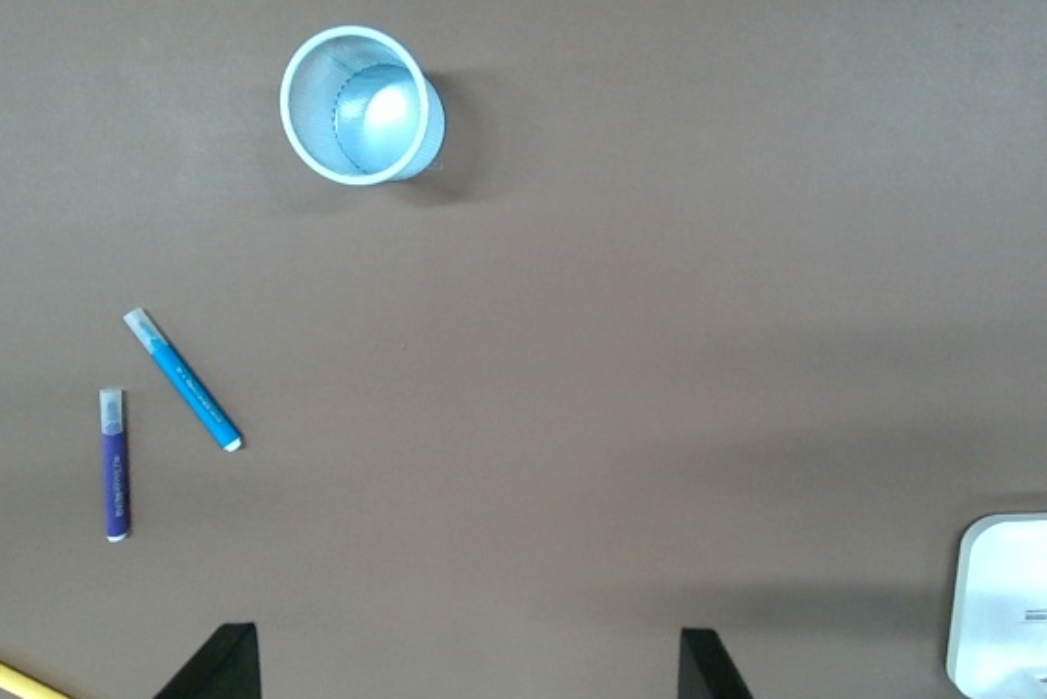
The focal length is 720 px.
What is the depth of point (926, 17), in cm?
48.7
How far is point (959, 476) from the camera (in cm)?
57.0
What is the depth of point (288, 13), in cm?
49.8
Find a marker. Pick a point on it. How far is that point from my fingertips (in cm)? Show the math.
Where the fingertips would meet: at (477, 646), depth ≈ 16.4 cm
Marker: at (170, 360), depth ≈ 55.6 cm
Ahead = object depth - fingertip depth = 55.6 - 16.4 = 39.2 cm
Right of the fingertips ≈ -26.6 cm
Down from the fingertips ≈ -8.0 cm
Straight-line distance = sqrt(ahead^2 + right^2 + down^2) = sqrt(39.2^2 + (-26.6)^2 + (-8.0)^2) = 48.0 cm
